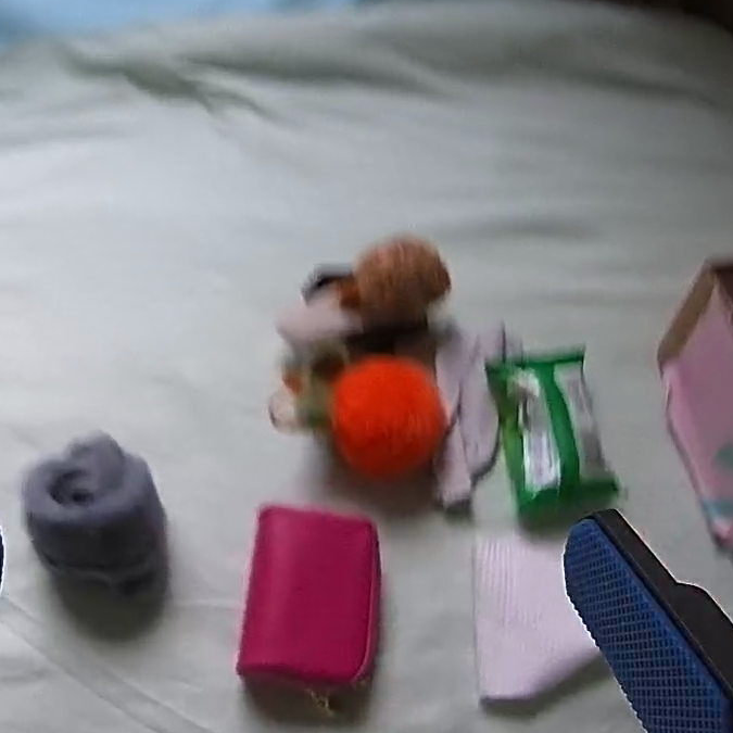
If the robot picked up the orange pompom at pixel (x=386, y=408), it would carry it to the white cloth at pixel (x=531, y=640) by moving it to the right in the frame.
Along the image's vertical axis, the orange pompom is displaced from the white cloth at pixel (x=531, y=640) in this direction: up.
